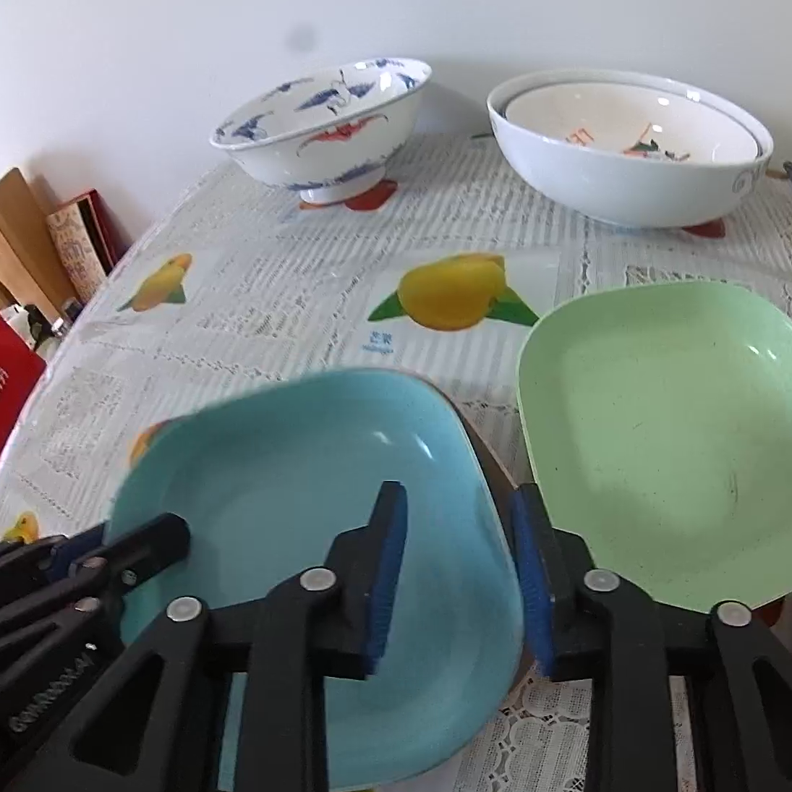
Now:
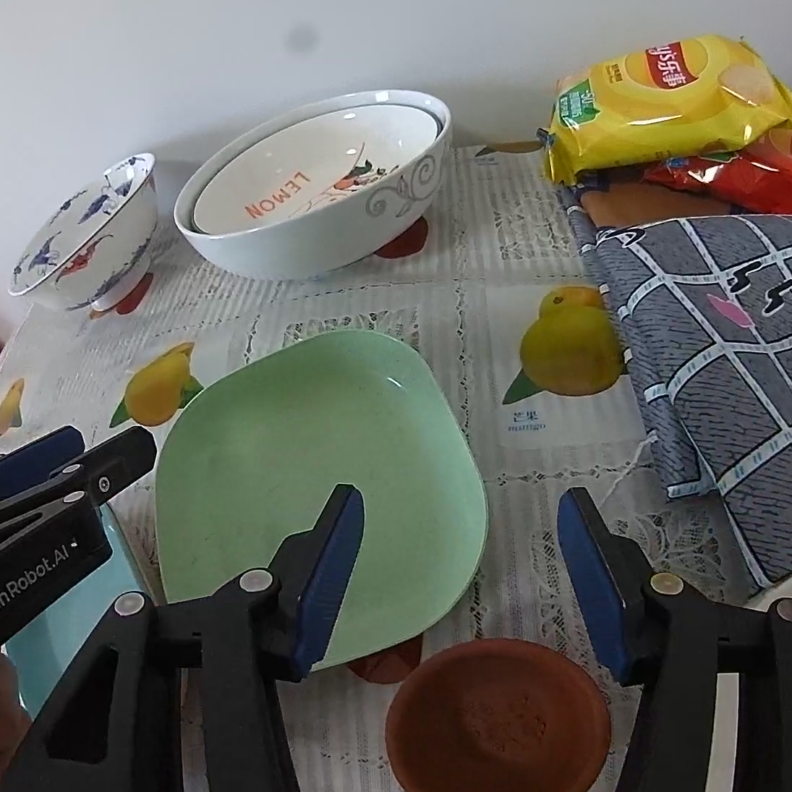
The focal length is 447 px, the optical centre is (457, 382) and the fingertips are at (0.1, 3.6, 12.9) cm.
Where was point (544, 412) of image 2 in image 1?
out of view
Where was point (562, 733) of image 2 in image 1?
out of view
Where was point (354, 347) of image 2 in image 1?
[744, 303]
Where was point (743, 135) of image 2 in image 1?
out of view
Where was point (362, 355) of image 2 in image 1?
[755, 313]
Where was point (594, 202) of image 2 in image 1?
out of view
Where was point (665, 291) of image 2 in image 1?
out of view
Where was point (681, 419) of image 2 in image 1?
out of view
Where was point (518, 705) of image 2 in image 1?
out of view
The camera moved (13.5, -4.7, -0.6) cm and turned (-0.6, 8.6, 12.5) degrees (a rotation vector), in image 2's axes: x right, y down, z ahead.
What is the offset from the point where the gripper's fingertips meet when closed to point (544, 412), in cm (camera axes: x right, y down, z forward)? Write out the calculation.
Same point in image 1: out of view, so can't triangulate
Depth by eye ~ 19.6 cm
Right of the camera = (x - centre x) * depth / focal length = (544 - 457) * 19.6 / 447 = 3.8 cm
Down from the camera = (y - centre y) * depth / focal length = (412 - 382) * 19.6 / 447 = 1.3 cm
From the fingertips = (right, down, depth) - fingertips = (3.8, 1.3, 19.6) - (0.1, 3.6, 12.9) = (3.7, -2.3, 6.7) cm
Between the fingers? no
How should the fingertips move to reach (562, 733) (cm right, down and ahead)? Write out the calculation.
Same point in image 1: out of view, so can't triangulate
Depth by eye ~ 11.0 cm
Right of the camera ~ 3.4 cm
Down from the camera ~ 11.5 cm
From the fingertips = (right, down, depth) - fingertips = (3.4, 11.5, 11.0) - (0.1, 3.6, 12.9) = (3.3, 7.9, -1.9) cm
Between the fingers? no
